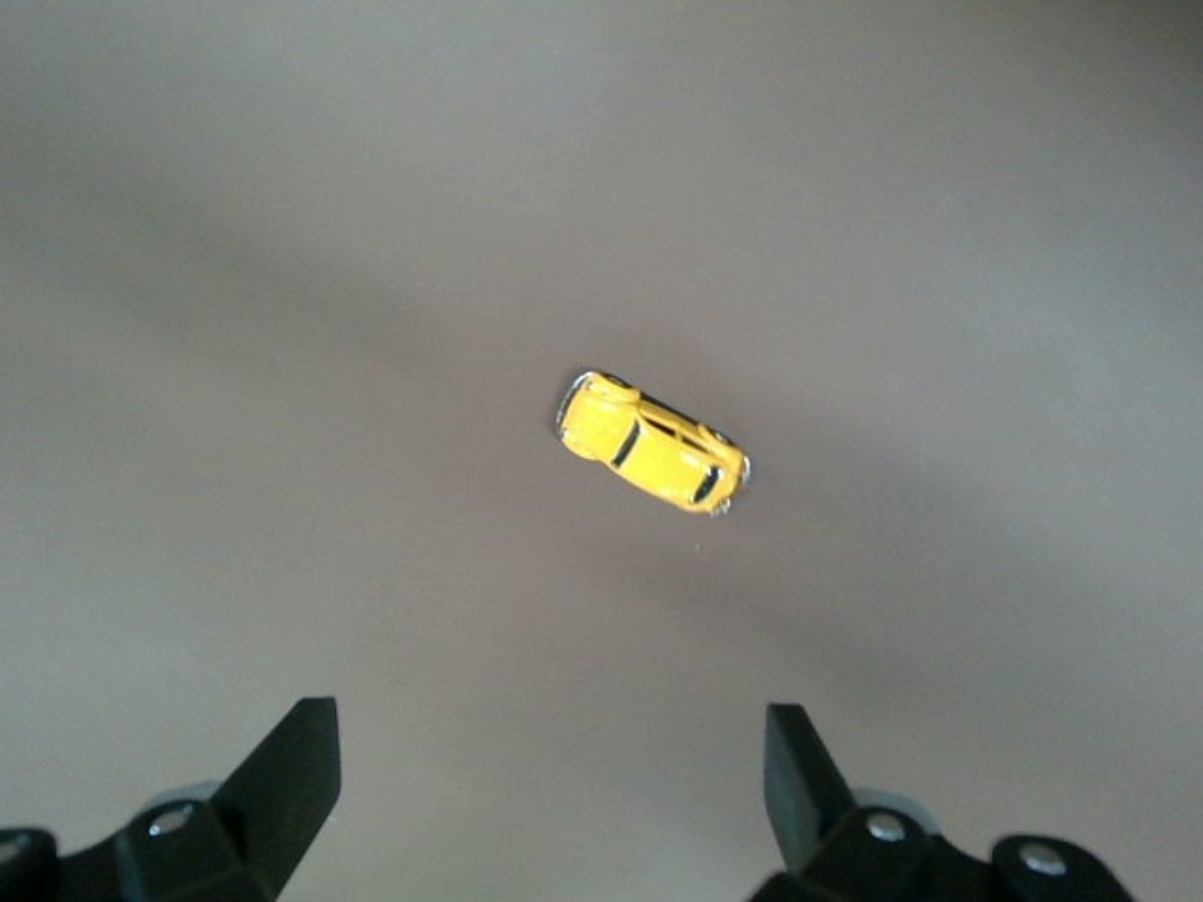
Give me the width of the yellow beetle car at x=683, y=461, please. (in cm) Roughly is fine. Leave out the unit. Answer: 5
Please report the distance between the lens and the yellow beetle car at x=683, y=461. (in cm) Roughly is fine. Leave out the unit. Answer: 39
how long the yellow beetle car at x=683, y=461 is? (in cm) Roughly is fine. Leave out the unit. Answer: 11
